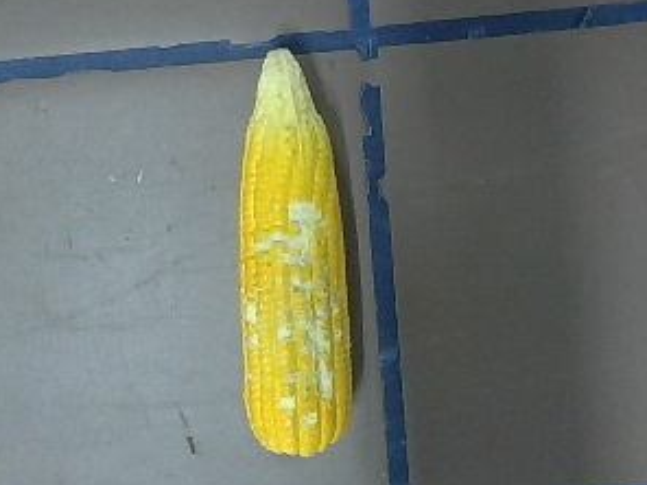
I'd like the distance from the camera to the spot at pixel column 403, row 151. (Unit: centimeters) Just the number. 47.8
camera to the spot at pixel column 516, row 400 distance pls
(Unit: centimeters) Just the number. 50.4
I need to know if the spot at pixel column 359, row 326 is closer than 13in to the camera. no
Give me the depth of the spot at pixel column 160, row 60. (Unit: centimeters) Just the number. 46.6
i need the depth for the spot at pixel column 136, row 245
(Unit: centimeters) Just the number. 48.4
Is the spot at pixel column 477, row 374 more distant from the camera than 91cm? no
